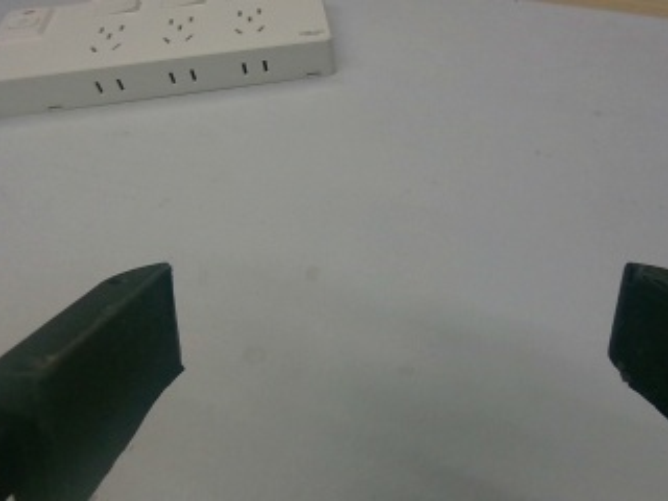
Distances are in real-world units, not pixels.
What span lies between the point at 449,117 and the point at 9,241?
0.236m

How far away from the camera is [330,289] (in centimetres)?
19.2

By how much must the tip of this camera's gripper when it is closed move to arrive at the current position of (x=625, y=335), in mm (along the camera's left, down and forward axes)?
(-43, 10, -28)

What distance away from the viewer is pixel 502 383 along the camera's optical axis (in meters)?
0.162

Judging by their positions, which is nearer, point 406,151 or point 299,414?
point 299,414

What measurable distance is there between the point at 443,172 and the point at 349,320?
0.317ft

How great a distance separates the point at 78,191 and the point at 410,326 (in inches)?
7.32

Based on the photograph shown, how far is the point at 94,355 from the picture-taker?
0.069 meters

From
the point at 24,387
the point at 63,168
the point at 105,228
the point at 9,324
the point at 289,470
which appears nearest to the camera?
the point at 24,387

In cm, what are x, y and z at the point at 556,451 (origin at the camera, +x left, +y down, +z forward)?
(-7.4, 6.7, 14.7)

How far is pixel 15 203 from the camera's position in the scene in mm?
239

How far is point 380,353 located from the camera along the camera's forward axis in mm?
173

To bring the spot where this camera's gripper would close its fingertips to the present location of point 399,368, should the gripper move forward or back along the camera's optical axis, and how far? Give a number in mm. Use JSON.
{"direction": "forward", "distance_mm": 57}

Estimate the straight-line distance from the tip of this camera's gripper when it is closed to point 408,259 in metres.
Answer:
0.089

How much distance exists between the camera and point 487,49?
0.296 metres

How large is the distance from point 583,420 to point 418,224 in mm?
102

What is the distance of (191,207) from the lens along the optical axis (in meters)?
0.228

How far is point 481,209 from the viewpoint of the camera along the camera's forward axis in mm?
213

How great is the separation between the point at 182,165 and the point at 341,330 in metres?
0.132

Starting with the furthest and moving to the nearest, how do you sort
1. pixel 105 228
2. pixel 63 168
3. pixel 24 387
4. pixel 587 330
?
pixel 63 168, pixel 105 228, pixel 587 330, pixel 24 387

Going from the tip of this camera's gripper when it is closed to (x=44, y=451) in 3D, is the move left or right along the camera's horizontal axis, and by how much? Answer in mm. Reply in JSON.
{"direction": "left", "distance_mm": 50}

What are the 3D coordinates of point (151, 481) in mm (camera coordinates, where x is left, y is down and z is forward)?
(60, 76, 152)

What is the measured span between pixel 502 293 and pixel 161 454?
141mm

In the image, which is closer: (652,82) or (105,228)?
(105,228)

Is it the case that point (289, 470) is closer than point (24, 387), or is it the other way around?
point (24, 387)

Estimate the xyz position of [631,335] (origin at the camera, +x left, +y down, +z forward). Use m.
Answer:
(-0.056, 0.016, 0.083)

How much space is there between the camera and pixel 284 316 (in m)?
0.186
